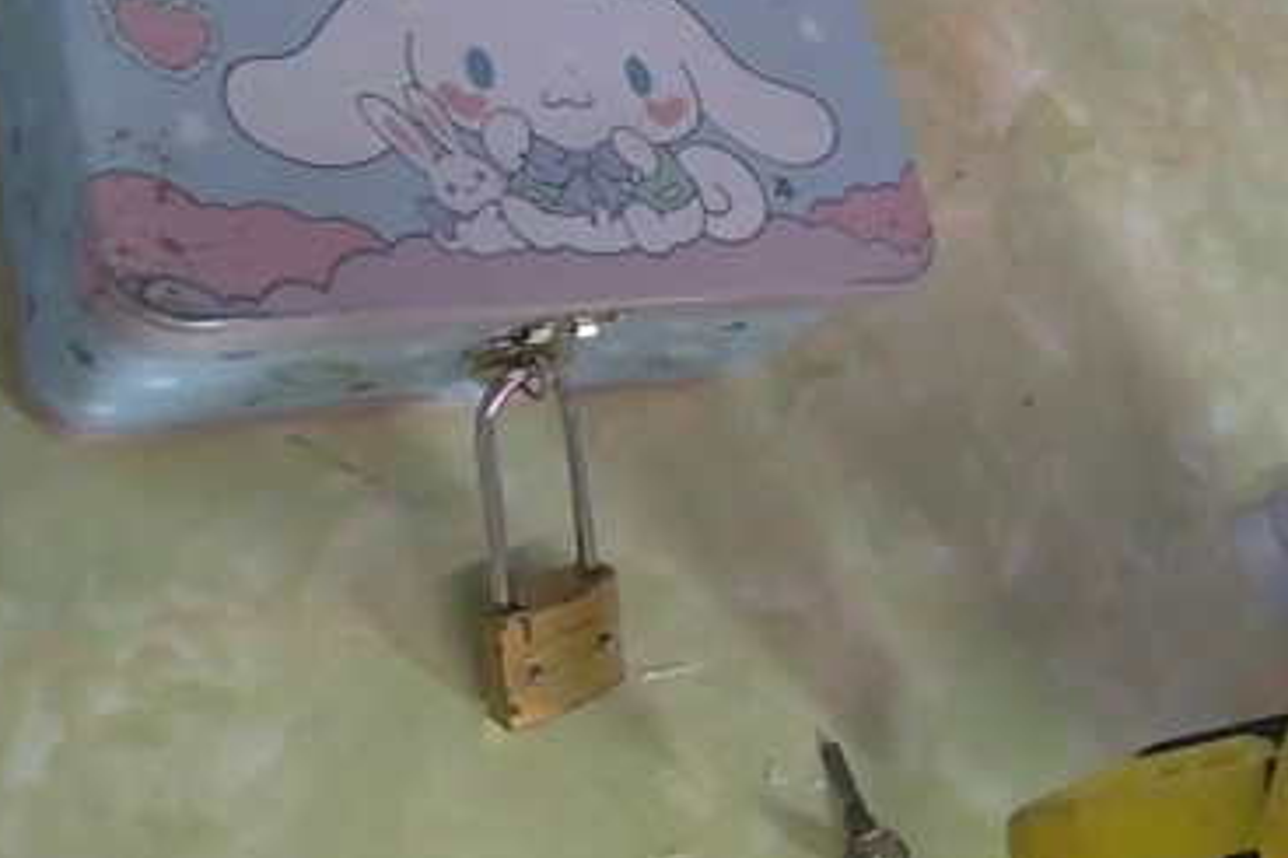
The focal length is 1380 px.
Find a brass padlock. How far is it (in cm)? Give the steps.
Pixel: (551, 625)
Edge pixels: (543, 361), (555, 715)
Apparent span = √((555 − 543)² + (715 − 361)²) = 354 px
Physical span ≈ 7.3 cm
Distance = focal length × physical span / apparent span = 1380 × 7.3 / 354 = 28.5 cm
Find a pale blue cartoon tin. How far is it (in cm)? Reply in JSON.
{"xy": [428, 29], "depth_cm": 24.5}
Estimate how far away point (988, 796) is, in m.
0.338
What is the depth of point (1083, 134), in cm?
46.2
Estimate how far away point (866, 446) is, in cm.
36.1
